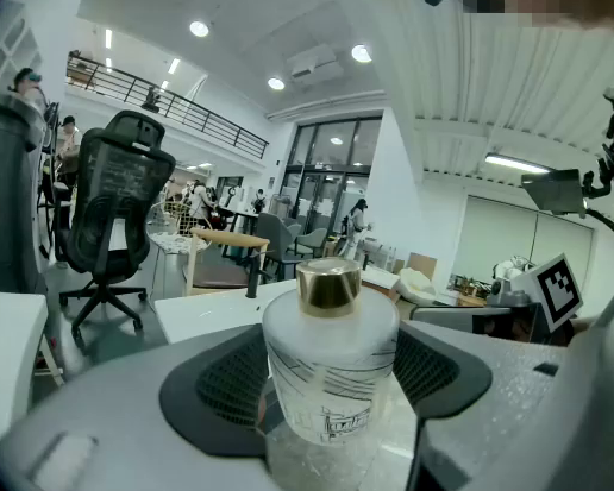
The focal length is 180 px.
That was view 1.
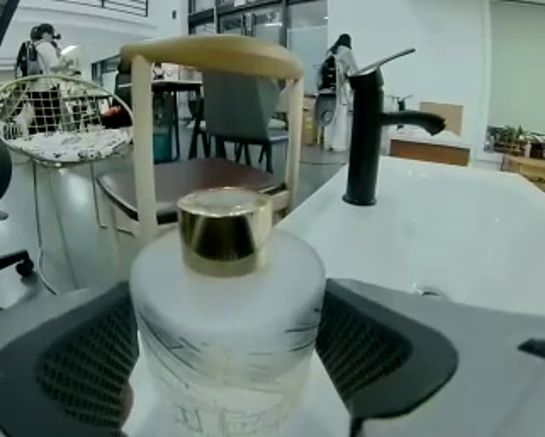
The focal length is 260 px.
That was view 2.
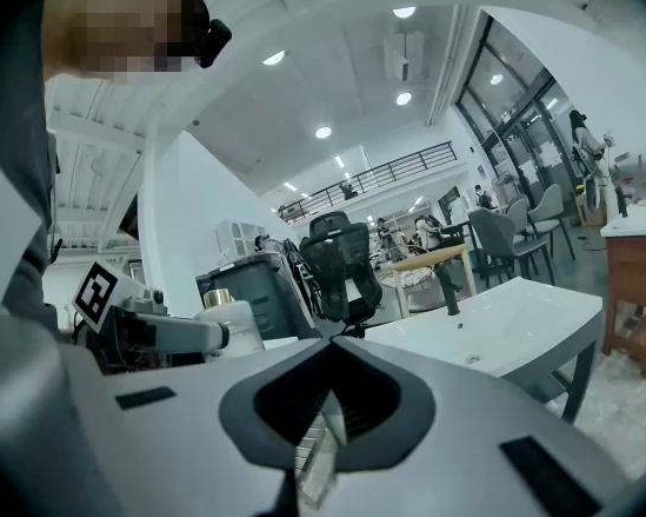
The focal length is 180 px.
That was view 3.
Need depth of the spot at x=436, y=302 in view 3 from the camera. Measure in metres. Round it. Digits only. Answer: 0.8
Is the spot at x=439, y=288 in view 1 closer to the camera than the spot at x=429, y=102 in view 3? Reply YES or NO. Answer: YES
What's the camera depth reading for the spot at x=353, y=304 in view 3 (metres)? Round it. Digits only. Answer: 1.2
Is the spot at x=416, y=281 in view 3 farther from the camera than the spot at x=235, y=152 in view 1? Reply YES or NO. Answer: NO
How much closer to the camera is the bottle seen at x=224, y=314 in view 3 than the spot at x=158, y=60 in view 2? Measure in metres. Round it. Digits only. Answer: 0.1
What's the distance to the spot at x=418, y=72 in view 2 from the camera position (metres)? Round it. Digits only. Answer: 3.0
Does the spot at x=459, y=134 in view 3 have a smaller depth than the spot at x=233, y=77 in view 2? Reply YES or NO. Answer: NO
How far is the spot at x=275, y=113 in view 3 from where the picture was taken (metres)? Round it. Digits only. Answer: 4.0
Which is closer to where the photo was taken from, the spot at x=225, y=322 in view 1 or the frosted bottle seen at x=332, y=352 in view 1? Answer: frosted bottle seen at x=332, y=352 in view 1
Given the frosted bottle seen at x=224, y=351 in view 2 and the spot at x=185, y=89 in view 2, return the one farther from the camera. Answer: spot at x=185, y=89 in view 2
